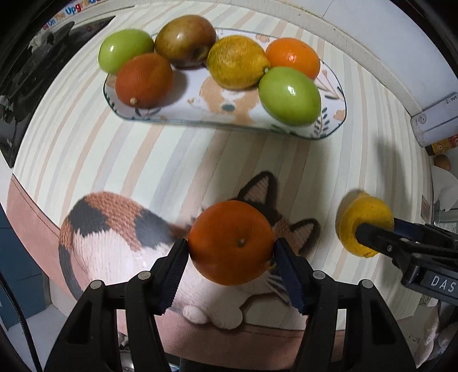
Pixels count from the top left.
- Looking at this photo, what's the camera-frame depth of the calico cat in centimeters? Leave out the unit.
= 14.1
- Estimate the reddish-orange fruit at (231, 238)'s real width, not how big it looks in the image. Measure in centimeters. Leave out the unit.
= 5.8
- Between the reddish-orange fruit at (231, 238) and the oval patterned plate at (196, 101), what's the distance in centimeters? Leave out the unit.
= 13.5
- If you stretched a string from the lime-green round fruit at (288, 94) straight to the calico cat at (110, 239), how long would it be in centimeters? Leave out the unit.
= 20.9
